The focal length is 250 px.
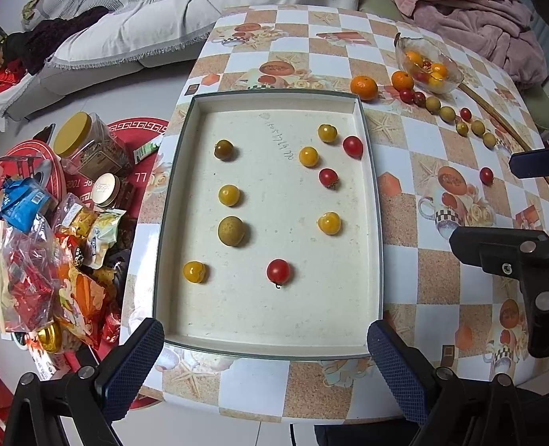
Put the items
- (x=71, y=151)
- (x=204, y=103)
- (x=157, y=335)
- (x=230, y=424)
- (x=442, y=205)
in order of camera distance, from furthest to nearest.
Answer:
(x=230, y=424) → (x=71, y=151) → (x=204, y=103) → (x=442, y=205) → (x=157, y=335)

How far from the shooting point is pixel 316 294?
22.8 centimetres

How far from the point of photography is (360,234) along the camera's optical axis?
244mm

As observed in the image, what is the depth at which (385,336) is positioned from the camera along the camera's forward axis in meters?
0.089

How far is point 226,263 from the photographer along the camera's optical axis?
0.240 metres

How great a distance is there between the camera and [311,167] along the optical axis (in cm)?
26.8

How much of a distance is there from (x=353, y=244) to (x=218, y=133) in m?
0.209

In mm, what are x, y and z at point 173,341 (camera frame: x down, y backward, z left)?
(107, -192, 93)

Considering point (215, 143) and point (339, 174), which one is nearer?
point (339, 174)

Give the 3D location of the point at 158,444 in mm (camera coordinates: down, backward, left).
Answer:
(883, -600, 469)

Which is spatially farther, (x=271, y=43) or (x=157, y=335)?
(x=271, y=43)

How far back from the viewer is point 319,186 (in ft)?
0.856

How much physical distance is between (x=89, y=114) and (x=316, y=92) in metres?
0.476

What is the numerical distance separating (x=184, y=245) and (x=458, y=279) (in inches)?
12.54

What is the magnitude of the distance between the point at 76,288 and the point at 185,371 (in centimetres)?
27.9

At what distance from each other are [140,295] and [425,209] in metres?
0.347

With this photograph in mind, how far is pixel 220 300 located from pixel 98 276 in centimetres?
32.3

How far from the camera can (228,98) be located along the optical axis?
11.14 inches

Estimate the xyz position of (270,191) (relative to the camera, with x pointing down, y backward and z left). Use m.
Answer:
(-0.034, -0.261, 0.004)

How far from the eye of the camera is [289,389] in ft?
0.645

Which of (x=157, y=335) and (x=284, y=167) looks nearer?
(x=157, y=335)

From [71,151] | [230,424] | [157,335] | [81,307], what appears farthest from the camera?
[230,424]

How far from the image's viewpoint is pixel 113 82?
117.1cm
